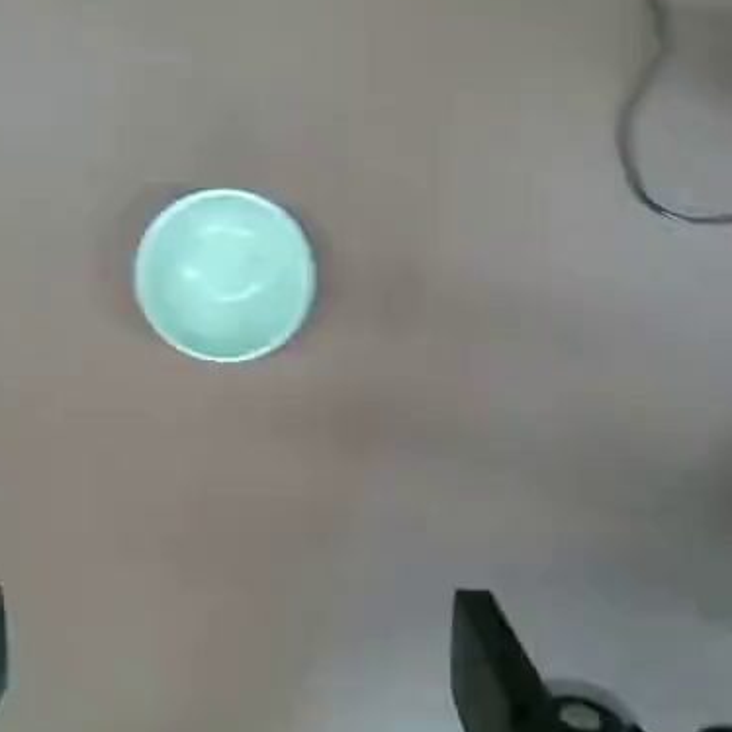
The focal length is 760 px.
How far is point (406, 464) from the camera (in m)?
0.621
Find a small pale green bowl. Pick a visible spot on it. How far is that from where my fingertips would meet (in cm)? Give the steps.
Where the fingertips would meet: pixel (233, 601), depth ≈ 15.6 cm
Small pale green bowl: pixel (224, 257), depth ≈ 57.0 cm
Forward = object depth − fingertip depth = 57.0 − 15.6 = 41.4 cm
Right of the fingertips ≈ -2.9 cm
Down from the fingertips ≈ -12.4 cm
Distance = √(forward² + right² + down²) = √(41.4² + (-2.9)² + (-12.4)²) = 43.3 cm
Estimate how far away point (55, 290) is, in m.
0.584
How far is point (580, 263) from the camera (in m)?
0.590
